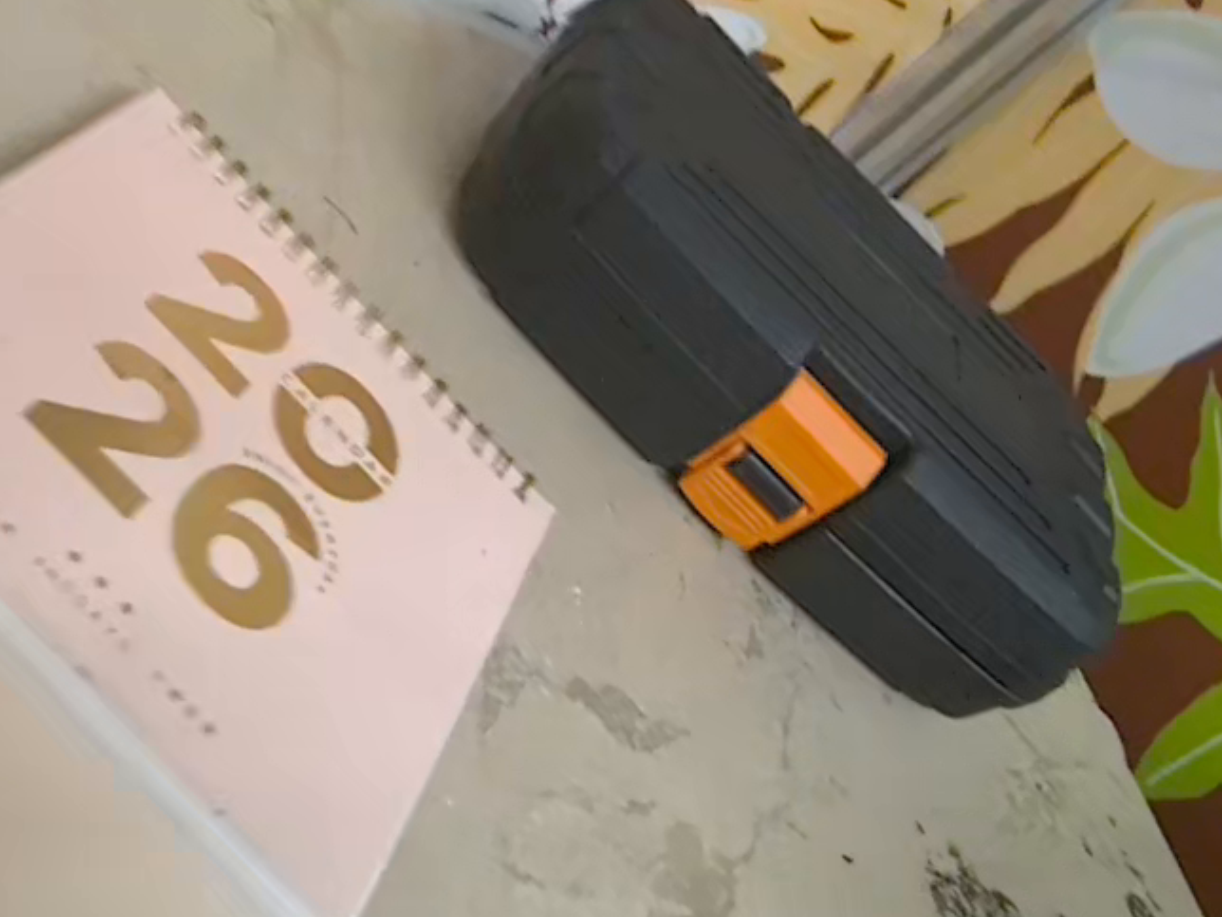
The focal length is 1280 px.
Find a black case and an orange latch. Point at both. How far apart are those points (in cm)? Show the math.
Black case: pixel (682, 243), depth ≈ 36.6 cm
Orange latch: pixel (796, 456), depth ≈ 37.5 cm
Offset across the image ≈ 6.7 cm
Depth offset = 37.5 − 36.6 = 0.9 cm
Total distance = √(offset across the image² + depth offset²) = √(6.7² + 0.9²) = 6.8 cm
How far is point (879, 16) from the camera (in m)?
0.628
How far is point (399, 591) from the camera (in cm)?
30.1
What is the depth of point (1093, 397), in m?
0.617
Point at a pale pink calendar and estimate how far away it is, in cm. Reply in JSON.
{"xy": [99, 369], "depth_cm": 28.2}
